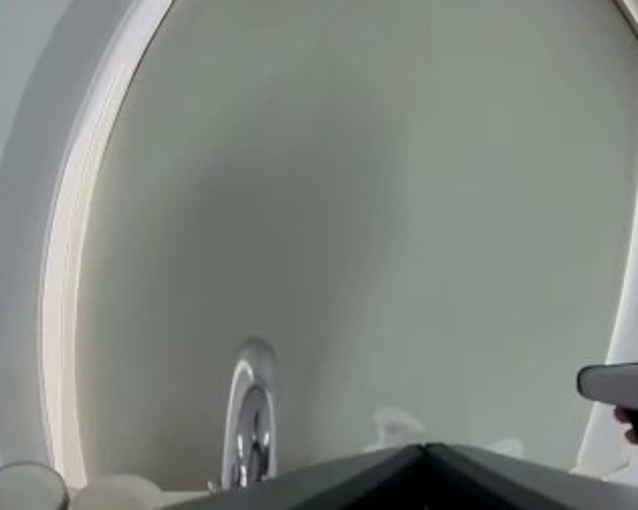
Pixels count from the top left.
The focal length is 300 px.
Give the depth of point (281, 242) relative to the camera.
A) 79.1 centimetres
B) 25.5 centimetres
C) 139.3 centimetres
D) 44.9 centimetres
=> D
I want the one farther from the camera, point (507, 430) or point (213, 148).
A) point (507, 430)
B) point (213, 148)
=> A
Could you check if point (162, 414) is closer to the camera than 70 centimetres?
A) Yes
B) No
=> A
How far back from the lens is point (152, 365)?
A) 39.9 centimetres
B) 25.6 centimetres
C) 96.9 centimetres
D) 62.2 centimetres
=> A
